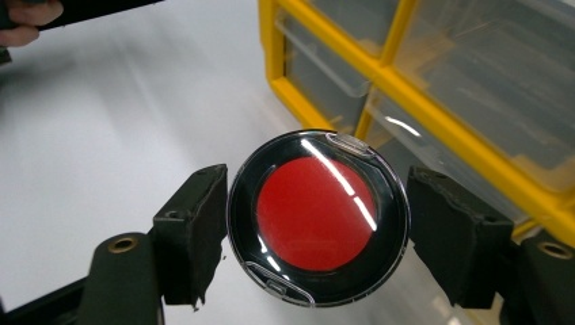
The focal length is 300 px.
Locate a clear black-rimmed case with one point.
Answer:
(319,218)

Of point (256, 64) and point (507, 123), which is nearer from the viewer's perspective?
point (507, 123)

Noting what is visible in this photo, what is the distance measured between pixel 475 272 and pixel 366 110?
173 millimetres

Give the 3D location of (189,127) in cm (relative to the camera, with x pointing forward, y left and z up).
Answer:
(31.7, 10.5, 3.7)

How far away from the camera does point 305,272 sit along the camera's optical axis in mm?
77

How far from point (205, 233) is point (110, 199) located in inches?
9.47

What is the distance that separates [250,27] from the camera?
42.3 cm

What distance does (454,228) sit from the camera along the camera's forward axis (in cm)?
7.1

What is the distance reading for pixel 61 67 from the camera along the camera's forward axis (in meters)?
0.370

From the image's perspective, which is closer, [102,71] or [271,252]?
[271,252]

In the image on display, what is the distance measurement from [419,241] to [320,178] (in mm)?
35

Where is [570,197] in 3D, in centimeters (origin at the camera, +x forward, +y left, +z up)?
(13.5, -13.0, -1.6)

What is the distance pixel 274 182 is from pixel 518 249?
5.9 cm

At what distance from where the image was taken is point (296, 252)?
7.8 centimetres

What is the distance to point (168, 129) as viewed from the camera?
0.316 metres

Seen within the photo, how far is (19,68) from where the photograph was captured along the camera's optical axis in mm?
367

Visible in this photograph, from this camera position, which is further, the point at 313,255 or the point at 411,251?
the point at 411,251

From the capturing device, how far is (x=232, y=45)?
398mm
